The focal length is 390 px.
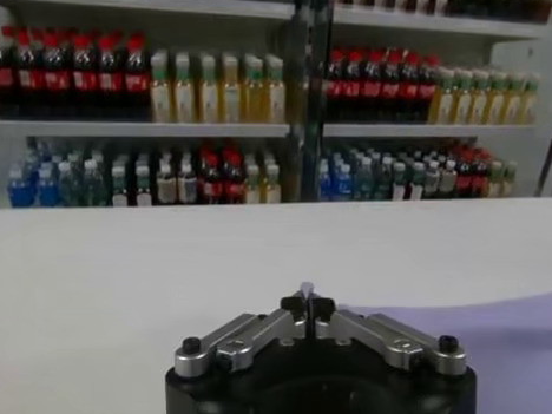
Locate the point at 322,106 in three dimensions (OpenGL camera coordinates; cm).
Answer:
(14.4, 30.7, -119.5)

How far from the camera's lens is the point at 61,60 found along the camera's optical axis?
110.7cm

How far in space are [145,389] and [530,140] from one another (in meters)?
1.739

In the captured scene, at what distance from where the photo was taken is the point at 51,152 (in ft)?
4.398

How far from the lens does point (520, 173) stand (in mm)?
1575

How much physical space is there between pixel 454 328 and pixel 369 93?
1.125 metres

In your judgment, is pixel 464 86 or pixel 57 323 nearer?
pixel 57 323

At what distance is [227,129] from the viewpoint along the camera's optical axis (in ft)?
4.061

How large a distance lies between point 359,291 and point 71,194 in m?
1.133

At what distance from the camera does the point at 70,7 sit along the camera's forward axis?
129.2cm

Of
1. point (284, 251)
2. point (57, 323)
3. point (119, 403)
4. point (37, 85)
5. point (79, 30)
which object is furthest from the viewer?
point (79, 30)

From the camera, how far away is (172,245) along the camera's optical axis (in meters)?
0.419

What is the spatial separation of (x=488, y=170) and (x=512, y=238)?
1.221 meters

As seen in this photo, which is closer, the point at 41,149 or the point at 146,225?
the point at 146,225

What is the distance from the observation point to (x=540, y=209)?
22.15 inches

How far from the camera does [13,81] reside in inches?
43.30

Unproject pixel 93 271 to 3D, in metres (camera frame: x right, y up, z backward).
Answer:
(-0.171, -0.061, -0.368)

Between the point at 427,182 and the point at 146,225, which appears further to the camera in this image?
the point at 427,182

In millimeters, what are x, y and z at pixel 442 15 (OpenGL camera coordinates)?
(565, 646, -1300)

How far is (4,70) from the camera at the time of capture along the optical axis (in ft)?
3.555

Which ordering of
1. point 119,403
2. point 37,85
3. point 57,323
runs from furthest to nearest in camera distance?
point 37,85 → point 57,323 → point 119,403

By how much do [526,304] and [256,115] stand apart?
3.429 ft

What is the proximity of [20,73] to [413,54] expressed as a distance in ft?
4.023
